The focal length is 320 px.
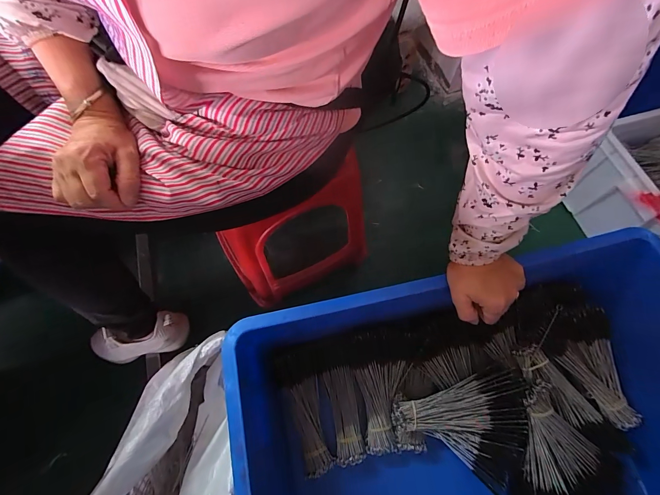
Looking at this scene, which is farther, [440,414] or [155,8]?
[440,414]

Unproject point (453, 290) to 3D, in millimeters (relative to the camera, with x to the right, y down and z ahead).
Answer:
(153, 53, 396)

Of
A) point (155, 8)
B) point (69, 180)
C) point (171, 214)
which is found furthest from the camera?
point (171, 214)

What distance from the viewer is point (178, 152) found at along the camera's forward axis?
1.151 feet

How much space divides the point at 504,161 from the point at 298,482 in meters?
0.557

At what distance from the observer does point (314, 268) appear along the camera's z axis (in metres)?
0.842

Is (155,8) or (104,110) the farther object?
(104,110)

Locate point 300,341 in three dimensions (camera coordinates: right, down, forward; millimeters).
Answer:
(-48, 154, 523)

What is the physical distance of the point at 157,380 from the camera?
0.525m

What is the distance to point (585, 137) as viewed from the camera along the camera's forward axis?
0.234 m

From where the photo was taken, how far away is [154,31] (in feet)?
0.655

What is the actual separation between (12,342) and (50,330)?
0.337 ft

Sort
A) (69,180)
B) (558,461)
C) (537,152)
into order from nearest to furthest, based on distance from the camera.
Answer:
1. (537,152)
2. (69,180)
3. (558,461)

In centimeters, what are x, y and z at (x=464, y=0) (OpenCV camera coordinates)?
(6.4, -11.8, 15.2)

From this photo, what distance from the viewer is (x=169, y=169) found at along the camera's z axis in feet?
1.125

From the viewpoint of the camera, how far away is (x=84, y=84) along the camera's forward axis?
327mm

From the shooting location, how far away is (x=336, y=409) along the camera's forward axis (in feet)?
1.790

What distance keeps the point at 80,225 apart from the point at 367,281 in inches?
27.23

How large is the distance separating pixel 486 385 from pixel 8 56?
2.611 ft

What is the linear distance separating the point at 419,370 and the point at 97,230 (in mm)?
641

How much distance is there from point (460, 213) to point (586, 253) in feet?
1.007

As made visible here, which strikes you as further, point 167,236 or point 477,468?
point 167,236

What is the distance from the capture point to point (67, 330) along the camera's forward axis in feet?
2.995
